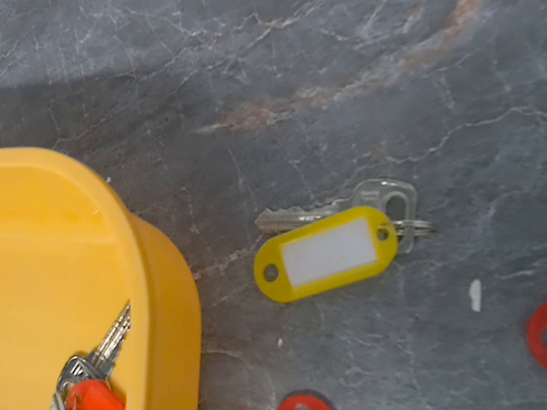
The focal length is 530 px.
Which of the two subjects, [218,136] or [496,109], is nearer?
[496,109]

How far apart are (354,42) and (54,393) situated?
0.17 meters

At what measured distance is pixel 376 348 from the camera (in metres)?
0.18

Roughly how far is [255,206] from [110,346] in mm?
78

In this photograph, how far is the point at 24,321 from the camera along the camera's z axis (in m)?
0.22

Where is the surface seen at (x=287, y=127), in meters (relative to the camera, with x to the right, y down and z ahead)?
(0.003, -0.025, 0.201)

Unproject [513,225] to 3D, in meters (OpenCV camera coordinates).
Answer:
(0.070, 0.007, 0.174)

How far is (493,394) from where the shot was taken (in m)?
0.17

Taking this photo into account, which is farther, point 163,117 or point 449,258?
point 163,117

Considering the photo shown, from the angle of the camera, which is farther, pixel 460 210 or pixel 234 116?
pixel 234 116

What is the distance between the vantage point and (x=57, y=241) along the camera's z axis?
8.60 inches

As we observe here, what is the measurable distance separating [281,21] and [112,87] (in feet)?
0.25

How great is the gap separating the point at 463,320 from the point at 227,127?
0.10 m

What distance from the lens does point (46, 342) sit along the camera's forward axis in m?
0.21

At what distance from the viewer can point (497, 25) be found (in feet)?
0.61

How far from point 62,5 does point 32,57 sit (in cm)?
2.6

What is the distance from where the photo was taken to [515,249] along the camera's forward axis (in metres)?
0.17

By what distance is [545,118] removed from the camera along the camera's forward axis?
178mm

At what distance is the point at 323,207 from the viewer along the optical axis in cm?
19.1

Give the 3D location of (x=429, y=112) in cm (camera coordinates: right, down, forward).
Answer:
(4.8, -2.7, 18.8)

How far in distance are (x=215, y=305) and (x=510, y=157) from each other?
105 millimetres
